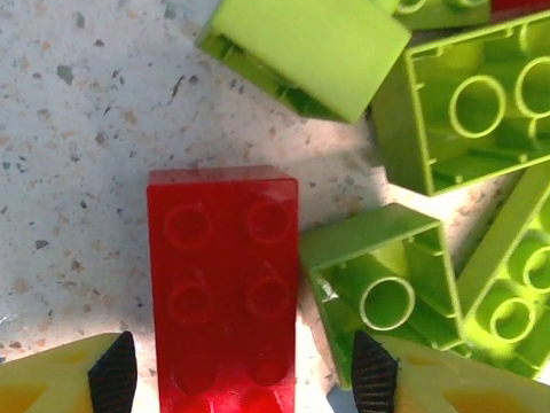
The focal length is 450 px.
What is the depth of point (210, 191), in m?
0.090
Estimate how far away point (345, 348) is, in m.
0.102
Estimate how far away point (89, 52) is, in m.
0.099
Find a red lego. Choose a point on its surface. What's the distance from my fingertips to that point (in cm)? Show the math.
Where the fingertips would meet: at (244, 357), depth ≈ 9.3 cm
Red lego: at (224, 231), depth ≈ 9.2 cm
Forward = object depth - fingertip depth = 9.2 - 9.3 = -0.1 cm
Right of the fingertips ≈ -0.4 cm
Down from the fingertips ≈ -2.6 cm
Total distance = √(forward² + right² + down²) = √((-0.1)² + (-0.4)² + (-2.6)²) = 2.6 cm
